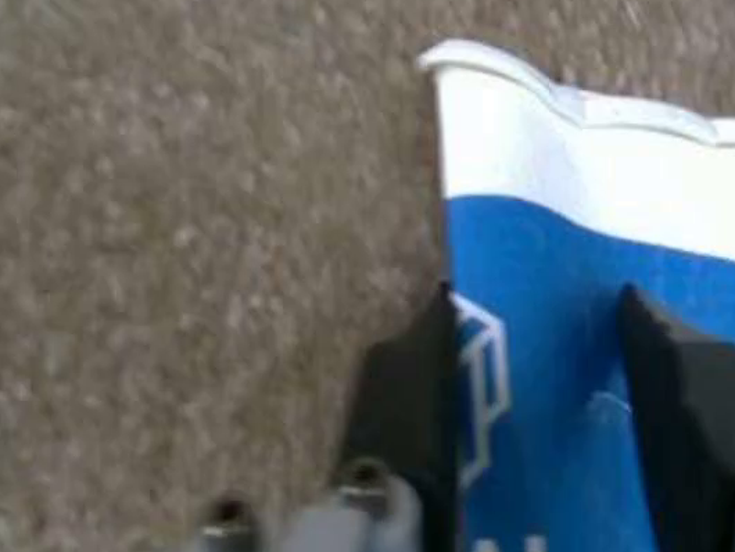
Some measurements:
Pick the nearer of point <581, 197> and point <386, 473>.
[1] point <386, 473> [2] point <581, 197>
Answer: [1]
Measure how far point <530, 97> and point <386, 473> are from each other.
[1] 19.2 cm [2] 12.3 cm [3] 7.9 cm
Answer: [3]
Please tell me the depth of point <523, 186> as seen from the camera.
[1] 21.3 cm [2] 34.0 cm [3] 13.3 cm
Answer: [3]
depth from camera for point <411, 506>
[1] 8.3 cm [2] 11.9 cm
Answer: [1]
